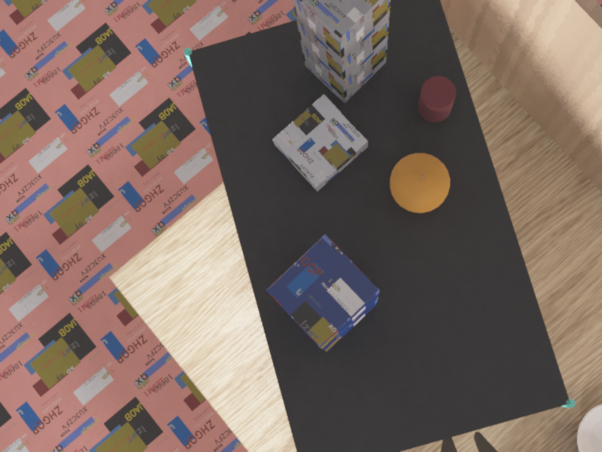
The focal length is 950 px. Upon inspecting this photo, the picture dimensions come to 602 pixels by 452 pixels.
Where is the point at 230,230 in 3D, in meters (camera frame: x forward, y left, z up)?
(1.687, 0.125, -0.007)

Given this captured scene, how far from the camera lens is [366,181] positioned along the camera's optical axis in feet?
3.506

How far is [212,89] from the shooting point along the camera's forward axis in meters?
1.097

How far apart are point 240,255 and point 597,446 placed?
68.8 centimetres

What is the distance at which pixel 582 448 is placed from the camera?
157.0 cm

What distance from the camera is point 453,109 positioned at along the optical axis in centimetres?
107.5

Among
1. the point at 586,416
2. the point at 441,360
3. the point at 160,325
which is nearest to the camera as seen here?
the point at 441,360

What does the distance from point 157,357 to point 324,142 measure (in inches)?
55.31

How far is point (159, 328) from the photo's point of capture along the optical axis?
1.669 metres

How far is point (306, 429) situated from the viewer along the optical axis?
1031 mm

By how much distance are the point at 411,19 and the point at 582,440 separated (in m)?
0.839

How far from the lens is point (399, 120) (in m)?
1.077

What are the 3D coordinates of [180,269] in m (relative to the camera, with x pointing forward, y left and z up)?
(1.682, 0.213, -0.077)

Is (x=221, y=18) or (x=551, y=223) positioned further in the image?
(x=221, y=18)

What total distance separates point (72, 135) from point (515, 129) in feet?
4.040

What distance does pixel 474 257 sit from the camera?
1.048 m

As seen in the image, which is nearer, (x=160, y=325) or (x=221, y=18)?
(x=160, y=325)
